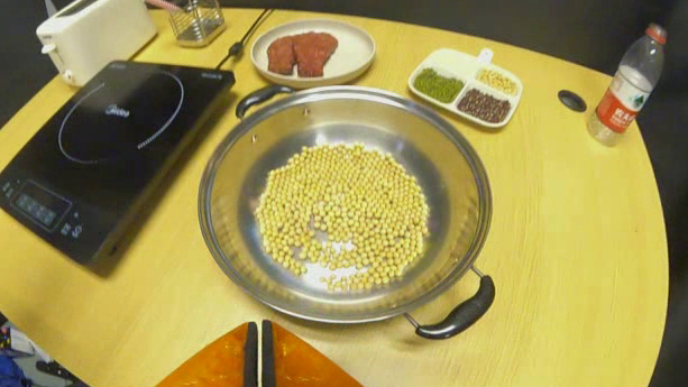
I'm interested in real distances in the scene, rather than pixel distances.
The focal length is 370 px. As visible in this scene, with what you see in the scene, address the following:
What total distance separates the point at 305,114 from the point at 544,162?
31.4cm

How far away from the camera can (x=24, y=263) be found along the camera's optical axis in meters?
0.309

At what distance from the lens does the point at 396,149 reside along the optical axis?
400 mm

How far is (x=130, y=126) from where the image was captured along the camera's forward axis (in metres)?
0.383

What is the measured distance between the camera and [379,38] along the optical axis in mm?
595

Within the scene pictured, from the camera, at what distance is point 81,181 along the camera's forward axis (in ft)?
1.079

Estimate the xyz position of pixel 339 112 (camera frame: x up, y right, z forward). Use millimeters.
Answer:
(101, -3, 392)

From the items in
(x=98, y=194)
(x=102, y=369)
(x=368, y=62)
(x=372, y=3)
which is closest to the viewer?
(x=102, y=369)

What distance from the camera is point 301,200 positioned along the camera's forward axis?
37.8 centimetres

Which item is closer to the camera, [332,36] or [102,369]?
[102,369]

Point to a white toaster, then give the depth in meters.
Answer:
[94,30], 0.456 meters

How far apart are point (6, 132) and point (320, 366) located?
75.8cm

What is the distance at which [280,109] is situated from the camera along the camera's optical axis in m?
0.368

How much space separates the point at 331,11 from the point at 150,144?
50.9 cm

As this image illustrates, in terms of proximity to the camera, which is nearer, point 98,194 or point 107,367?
point 107,367

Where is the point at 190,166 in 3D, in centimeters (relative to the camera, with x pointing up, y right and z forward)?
(3.7, -18.8, 41.1)

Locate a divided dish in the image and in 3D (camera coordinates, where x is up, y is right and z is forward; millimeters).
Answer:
(466, 86), at (168, 183, 479)

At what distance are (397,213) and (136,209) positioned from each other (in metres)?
0.276

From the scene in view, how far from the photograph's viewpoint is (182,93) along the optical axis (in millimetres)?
422

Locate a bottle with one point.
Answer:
(625,86)
